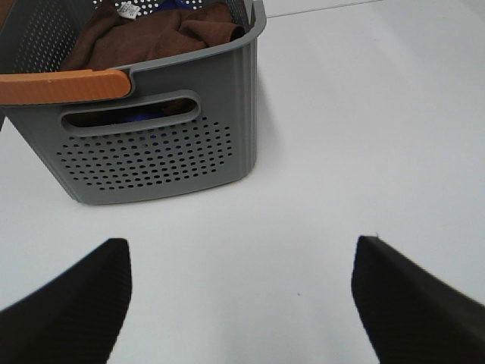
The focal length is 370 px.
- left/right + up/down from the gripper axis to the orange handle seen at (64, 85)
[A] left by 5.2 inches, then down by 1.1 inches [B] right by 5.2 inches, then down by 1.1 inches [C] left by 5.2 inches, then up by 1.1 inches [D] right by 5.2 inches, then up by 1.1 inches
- C
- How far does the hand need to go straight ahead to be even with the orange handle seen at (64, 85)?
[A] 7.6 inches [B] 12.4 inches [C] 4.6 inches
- A
